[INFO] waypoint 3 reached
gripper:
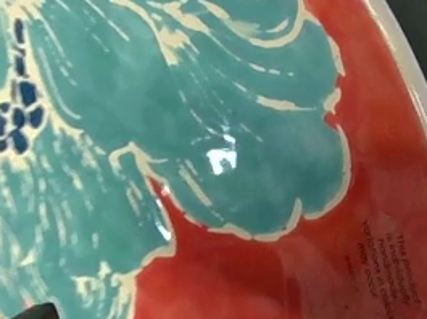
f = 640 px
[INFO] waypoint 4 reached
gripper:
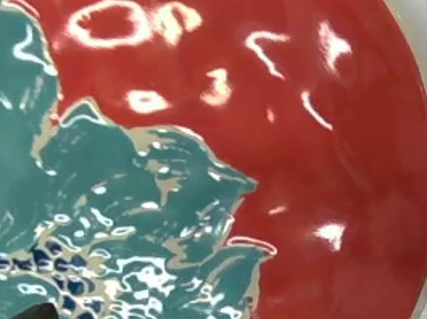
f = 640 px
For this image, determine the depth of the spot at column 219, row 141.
I'd estimate 20.9 cm.

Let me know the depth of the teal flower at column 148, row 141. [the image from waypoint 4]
The depth is 21.7 cm.

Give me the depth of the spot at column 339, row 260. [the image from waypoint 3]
The camera is 13.4 cm from the spot at column 339, row 260.

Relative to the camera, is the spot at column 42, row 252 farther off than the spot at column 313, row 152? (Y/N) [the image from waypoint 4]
Y

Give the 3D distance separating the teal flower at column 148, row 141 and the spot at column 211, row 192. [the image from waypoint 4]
2.8 cm or so.

